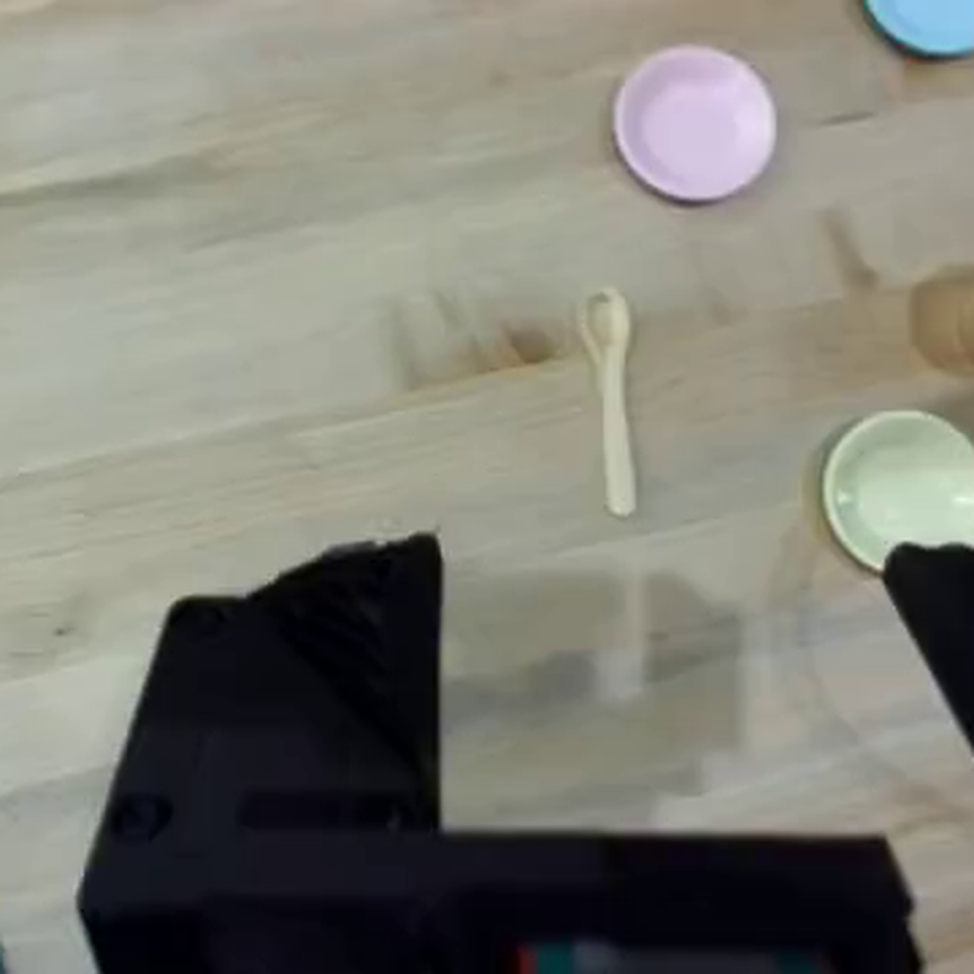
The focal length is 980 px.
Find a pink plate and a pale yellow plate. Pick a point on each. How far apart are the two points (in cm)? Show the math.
Pink plate: pixel (696, 109), depth ~ 48.6 cm
Pale yellow plate: pixel (905, 488), depth ~ 46.6 cm
Offset in the image plane ~ 20.9 cm
Depth offset = 48.6 - 46.6 = 2.0 cm
Distance = sqrt(offset in the image plane**2 + depth offset**2) = sqrt(20.9**2 + 2.0**2) = 21.0 cm
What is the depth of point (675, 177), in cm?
47.8
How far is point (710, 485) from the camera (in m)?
0.47
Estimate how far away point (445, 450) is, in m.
0.46
